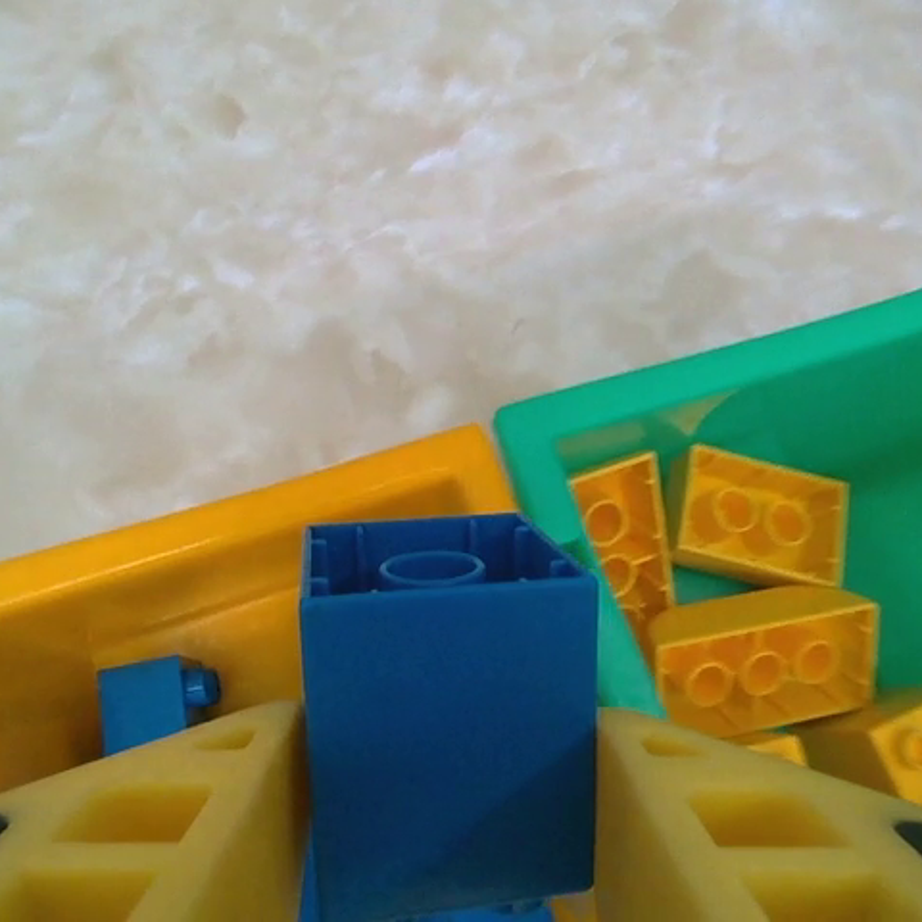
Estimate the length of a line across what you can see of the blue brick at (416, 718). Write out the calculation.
True size ≈ 3.1 cm
Edges: (308, 725), (594, 708)
Apparent size = √((594 − 308)² + (725 − 708)²) = 287 px
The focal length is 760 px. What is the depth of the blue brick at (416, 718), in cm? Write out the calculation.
Distance from the camera = focal length × true size / apparent size = 760 × 3.1 / 287 = 8.2 cm
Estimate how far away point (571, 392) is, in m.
0.16
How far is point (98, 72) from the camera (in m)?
0.27
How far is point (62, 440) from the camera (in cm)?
22.8
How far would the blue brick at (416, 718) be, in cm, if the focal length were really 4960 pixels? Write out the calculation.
Distance from the camera = focal length × true size / apparent size = 4960 × 3.1 / 287 = 53.6 cm
